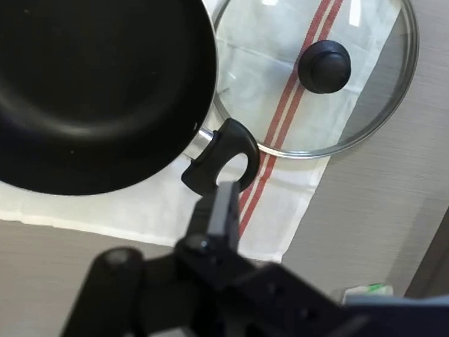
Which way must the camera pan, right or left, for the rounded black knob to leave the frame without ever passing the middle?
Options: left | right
left

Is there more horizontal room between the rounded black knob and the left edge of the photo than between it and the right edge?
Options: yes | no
yes

